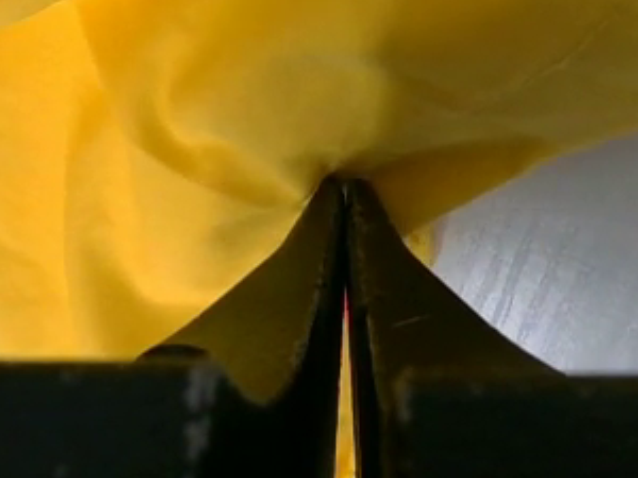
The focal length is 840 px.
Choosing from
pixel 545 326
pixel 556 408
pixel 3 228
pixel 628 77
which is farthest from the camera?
pixel 3 228

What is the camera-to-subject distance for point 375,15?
0.411 feet

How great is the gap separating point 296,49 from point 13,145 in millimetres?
91

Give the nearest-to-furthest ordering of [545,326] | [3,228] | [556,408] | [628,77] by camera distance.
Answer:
1. [556,408]
2. [628,77]
3. [545,326]
4. [3,228]

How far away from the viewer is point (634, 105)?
12.1 centimetres

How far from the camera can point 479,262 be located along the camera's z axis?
0.157m

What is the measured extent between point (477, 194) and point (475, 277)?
0.024 meters

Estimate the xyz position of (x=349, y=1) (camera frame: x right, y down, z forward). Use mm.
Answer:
(5, -37, 126)

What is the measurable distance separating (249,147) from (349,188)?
2.1 centimetres

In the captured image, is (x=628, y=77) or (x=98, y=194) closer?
(x=628, y=77)

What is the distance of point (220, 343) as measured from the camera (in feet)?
0.301

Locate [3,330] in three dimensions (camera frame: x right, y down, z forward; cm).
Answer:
(-8.8, 2.5, 23.1)

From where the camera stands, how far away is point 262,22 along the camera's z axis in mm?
137

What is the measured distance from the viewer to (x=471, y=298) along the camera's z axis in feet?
0.531

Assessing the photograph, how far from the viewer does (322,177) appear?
0.146 meters

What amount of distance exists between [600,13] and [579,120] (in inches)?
0.73

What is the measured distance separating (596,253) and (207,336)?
0.262ft

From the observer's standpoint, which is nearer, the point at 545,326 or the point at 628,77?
the point at 628,77

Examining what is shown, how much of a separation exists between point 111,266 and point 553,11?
4.64 inches

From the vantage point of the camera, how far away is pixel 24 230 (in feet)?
0.687

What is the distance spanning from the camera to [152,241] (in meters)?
0.181

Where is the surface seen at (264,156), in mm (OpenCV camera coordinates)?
(-10, -15, 149)

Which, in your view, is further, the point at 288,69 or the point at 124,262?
the point at 124,262
